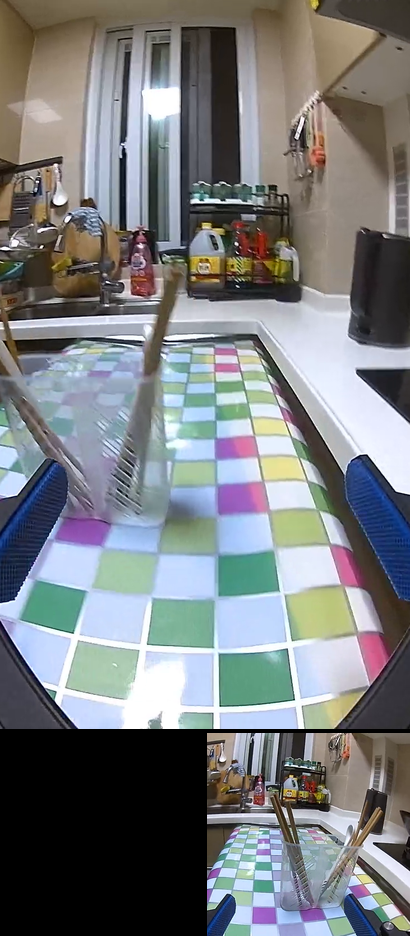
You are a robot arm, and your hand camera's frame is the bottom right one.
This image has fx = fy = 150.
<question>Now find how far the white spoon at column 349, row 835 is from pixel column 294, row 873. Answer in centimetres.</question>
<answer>Just about 14 centimetres.</answer>
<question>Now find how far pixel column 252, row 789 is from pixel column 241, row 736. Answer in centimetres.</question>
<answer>Just about 62 centimetres.</answer>
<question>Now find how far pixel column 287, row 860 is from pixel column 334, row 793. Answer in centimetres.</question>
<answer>Just about 107 centimetres.</answer>
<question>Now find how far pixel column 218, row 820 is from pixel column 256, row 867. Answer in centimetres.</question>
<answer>Just about 52 centimetres.</answer>
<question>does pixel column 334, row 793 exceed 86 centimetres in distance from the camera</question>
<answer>Yes</answer>
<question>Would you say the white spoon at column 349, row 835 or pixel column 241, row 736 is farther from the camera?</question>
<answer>Farther: pixel column 241, row 736</answer>
